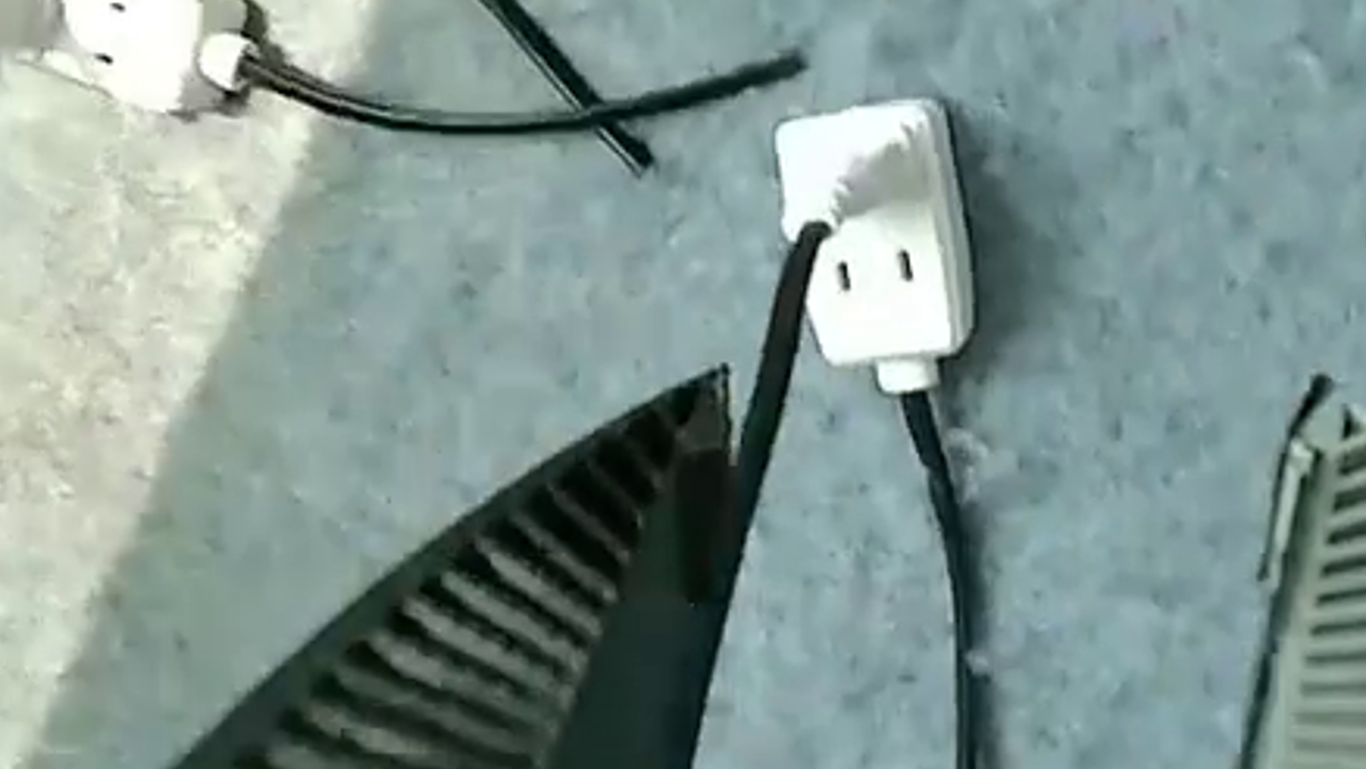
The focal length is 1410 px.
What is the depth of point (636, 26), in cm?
28.8
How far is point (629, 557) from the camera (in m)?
0.106
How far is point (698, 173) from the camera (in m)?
0.288
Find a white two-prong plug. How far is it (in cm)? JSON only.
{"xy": [870, 170], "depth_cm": 25.7}
